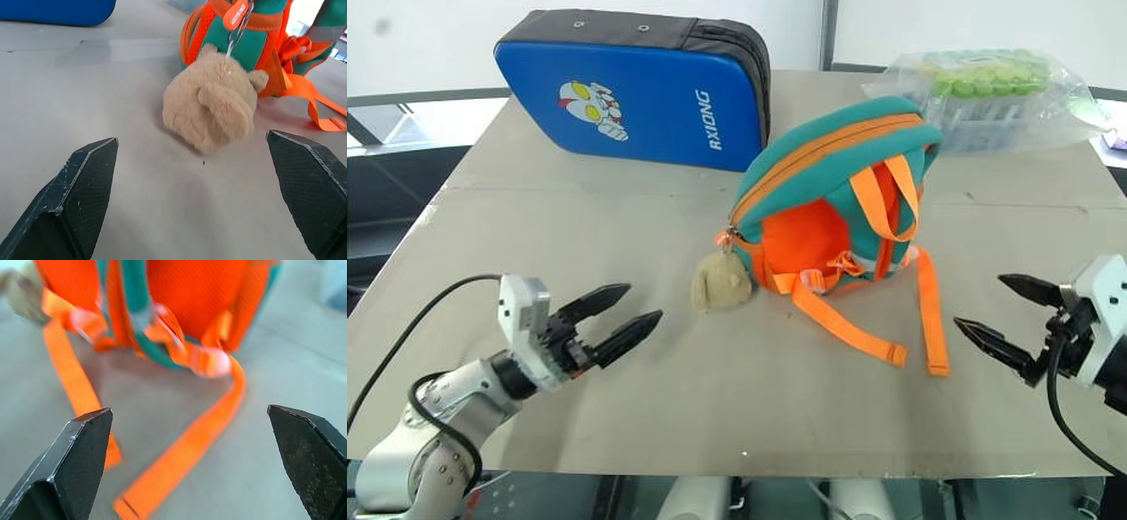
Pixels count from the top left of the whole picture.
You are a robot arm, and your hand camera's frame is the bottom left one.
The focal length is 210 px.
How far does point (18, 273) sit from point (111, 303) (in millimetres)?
157

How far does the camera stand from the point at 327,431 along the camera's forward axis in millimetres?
67

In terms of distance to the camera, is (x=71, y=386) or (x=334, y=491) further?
(x=71, y=386)

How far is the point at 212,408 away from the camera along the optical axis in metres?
0.210

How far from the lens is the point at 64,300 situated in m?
0.239

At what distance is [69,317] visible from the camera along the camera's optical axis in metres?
0.239

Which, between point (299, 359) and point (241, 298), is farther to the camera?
point (299, 359)

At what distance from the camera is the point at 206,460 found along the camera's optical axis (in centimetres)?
17.7

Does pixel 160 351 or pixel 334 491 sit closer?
pixel 334 491

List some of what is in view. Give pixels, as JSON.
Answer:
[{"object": "backpack", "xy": [178, 326]}]

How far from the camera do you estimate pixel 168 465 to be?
17.2 centimetres

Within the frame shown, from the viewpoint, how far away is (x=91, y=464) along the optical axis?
0.076 m

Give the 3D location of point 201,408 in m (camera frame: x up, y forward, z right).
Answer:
(-0.019, 0.209, 0.030)

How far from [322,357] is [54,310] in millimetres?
320

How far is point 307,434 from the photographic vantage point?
7.2cm

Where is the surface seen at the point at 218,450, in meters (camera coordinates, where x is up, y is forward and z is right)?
(-0.051, 0.182, 0.041)

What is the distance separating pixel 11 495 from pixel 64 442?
18 millimetres

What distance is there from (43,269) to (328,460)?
0.285 m
